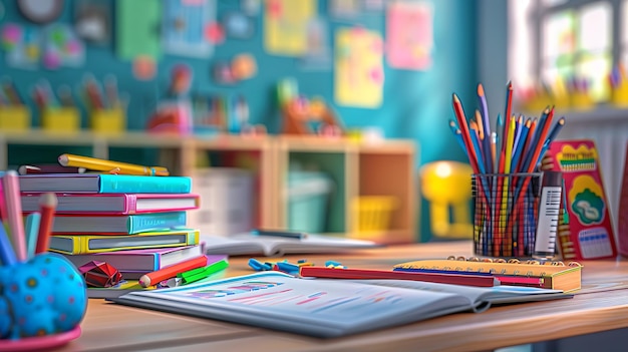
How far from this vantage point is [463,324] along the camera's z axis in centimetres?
65

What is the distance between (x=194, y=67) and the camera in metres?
3.89

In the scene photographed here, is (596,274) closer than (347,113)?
Yes

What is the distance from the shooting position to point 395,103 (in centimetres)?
457

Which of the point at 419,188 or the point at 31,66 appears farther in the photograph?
the point at 419,188

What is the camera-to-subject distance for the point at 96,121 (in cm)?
354

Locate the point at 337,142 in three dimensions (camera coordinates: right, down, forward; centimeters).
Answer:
(11, -16, 390)

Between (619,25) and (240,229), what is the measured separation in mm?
2130

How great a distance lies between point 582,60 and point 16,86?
281cm

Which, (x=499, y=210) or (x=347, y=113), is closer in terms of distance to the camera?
(x=499, y=210)

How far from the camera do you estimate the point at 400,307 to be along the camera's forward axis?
0.66m

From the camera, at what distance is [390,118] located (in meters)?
4.54

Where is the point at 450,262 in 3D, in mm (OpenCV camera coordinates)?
(159, 100, 951)

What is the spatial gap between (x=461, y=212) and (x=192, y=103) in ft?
5.51

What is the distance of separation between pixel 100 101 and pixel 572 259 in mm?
2713

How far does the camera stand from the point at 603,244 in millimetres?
1245

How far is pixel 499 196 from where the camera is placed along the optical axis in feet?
3.67

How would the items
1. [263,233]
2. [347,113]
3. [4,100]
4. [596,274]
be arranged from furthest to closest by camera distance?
[347,113], [4,100], [263,233], [596,274]

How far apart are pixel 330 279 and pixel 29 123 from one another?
290cm

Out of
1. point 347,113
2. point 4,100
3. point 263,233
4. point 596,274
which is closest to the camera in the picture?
point 596,274

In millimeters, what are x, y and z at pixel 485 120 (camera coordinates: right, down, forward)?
(238, -77, 1140)

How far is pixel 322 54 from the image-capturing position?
14.1ft

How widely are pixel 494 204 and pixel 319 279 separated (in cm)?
35
